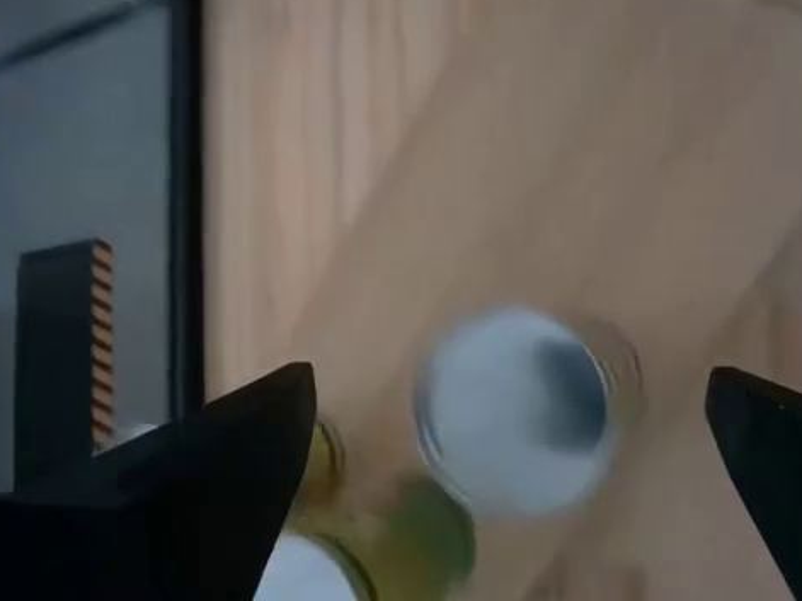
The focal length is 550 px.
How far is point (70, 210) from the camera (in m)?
0.473
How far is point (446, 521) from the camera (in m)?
0.263
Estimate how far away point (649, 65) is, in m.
0.259
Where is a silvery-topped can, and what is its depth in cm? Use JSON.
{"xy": [530, 377], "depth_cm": 17.8}
